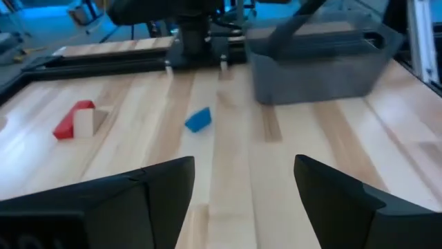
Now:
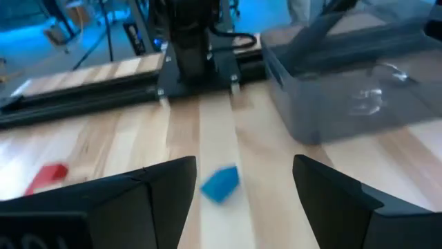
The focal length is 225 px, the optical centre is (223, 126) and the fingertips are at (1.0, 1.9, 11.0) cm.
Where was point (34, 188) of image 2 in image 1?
[72, 115]
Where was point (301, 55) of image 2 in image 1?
[276, 47]
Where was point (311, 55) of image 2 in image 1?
[283, 48]
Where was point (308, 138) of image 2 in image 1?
[265, 100]
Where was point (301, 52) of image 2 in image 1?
[274, 44]
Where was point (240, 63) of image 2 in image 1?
[230, 47]
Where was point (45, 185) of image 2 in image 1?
[80, 112]
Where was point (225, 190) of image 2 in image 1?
[201, 125]
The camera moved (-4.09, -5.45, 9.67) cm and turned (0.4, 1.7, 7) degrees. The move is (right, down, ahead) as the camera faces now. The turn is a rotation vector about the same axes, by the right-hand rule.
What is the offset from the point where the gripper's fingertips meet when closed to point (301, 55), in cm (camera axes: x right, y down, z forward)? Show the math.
Same point in image 1: (276, 47)
Lens distortion: small
Without the rotation = (276, 47) rotated by (-0.4, -1.7, -7) degrees = (259, 44)
Parallax in x = 259 - 301 = -42 px
Pixels from centre = 259 - 223 = 36 px
Depth = (focal length * move right - pixels from centre * move ahead) / parallax = (225 * (-4.09) - 36 * 9.67) / (-42) = (-920.25 - 348.12) / (-42) = -1268.37 / (-42) = 30.2 cm
Right of the camera = (x - centre x) * depth / focal length = (301 - 223) * 30.2 / 225 = 10.5 cm
Down from the camera = (y - centre y) * depth / focal length = (55 - 126) * 30.2 / 225 = -9.5 cm
From the fingertips = (right, down, depth) - fingertips = (10.5, -9.5, 30.2) - (1.0, 1.9, 11.0) = (9.5, -11.4, 19.2) cm
Between the fingers? no
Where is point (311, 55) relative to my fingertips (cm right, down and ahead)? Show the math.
Same point in image 1: (283, 48)
Lens distortion: small
Without the rotation = (283, 48) rotated by (-0.4, -1.7, -7) degrees = (266, 44)
Parallax in x = 266 - 311 = -45 px
Pixels from centre = 266 - 223 = 43 px
Depth = (focal length * move right - pixels from centre * move ahead) / parallax = (225 * (-4.09) - 43 * 9.67) / (-45) = (-920.25 - 415.81) / (-45) = -1336.06 / (-45) = 29.7 cm
Right of the camera: about 11.9 cm
Down from the camera: about -9.5 cm
From the fingertips = (right, down, depth) - fingertips = (11.9, -9.5, 29.7) - (1.0, 1.9, 11.0) = (10.9, -11.4, 18.7) cm
Between the fingers? no
